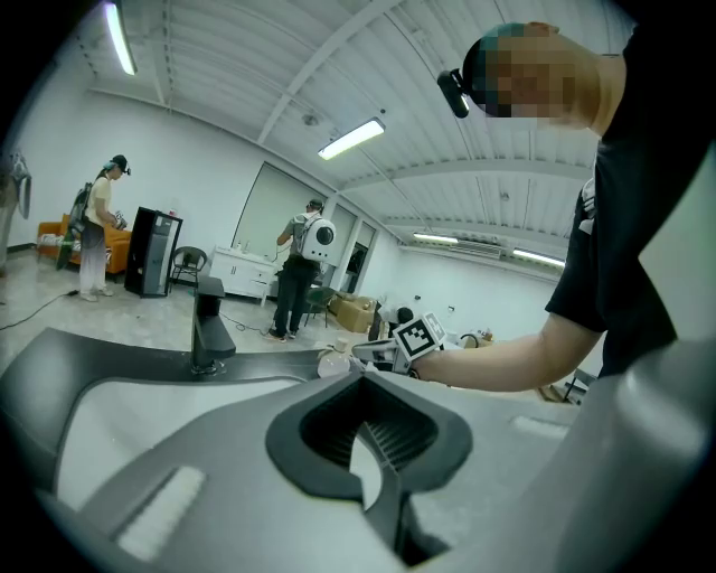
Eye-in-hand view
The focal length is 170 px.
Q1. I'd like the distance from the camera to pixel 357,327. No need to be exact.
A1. Around 3.1 meters.

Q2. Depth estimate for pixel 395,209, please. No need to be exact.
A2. It's about 3.8 meters away.

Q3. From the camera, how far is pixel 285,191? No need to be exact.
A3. Its depth is about 3.0 meters.

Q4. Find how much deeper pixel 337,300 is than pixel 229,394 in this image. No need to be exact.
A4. 3.5 meters, approximately.

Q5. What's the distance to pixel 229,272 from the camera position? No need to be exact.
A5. I'd say 2.2 meters.

